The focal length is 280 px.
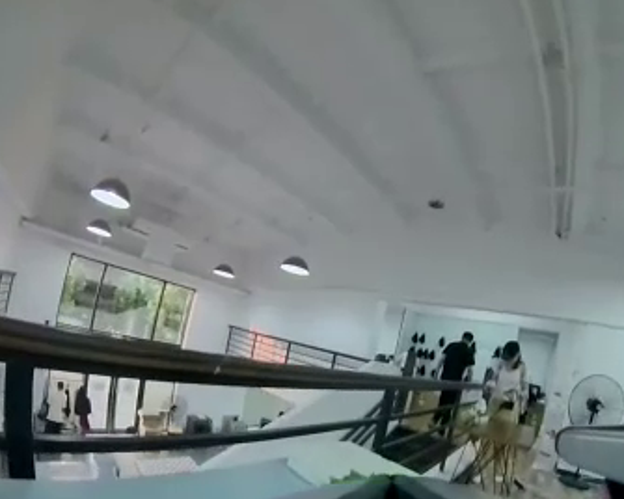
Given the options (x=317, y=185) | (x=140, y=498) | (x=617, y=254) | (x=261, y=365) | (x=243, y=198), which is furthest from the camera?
(x=243, y=198)

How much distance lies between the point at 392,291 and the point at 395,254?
2.265ft

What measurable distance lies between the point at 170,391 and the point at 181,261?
3108mm

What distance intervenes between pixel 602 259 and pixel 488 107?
2641mm

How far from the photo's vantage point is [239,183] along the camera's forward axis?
509.9 centimetres

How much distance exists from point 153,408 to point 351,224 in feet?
20.66

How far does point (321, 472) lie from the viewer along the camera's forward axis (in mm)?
527

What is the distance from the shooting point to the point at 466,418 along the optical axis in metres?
1.55

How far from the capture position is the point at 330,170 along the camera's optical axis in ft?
14.23

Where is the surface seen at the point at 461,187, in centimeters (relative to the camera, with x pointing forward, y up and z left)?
(364.0, 96.7, -199.8)

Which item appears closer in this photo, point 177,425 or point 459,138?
point 459,138

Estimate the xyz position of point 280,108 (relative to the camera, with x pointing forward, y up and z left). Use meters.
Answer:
(3.548, 1.728, 0.424)

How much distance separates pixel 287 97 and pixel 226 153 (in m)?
1.53

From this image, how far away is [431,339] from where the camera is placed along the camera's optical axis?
516.4 cm

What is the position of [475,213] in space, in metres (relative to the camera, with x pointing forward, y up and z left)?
(3.959, 0.686, -2.465)

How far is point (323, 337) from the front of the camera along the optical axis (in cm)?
545.2

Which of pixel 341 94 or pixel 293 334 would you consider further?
pixel 293 334

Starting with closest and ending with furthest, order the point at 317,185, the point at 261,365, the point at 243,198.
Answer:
the point at 261,365 → the point at 317,185 → the point at 243,198

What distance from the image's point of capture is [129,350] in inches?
21.97

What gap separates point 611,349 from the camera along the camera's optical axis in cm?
217.0

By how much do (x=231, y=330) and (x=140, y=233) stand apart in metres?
3.04

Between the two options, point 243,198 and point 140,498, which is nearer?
point 140,498

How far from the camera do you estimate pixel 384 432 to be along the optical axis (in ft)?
3.80
